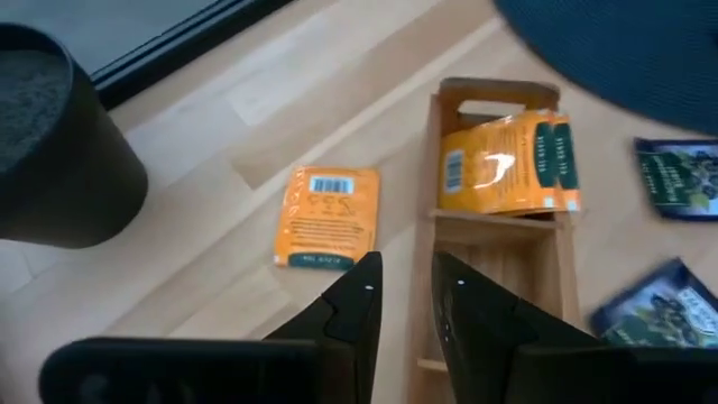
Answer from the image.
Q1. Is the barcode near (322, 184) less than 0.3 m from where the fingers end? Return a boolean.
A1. True

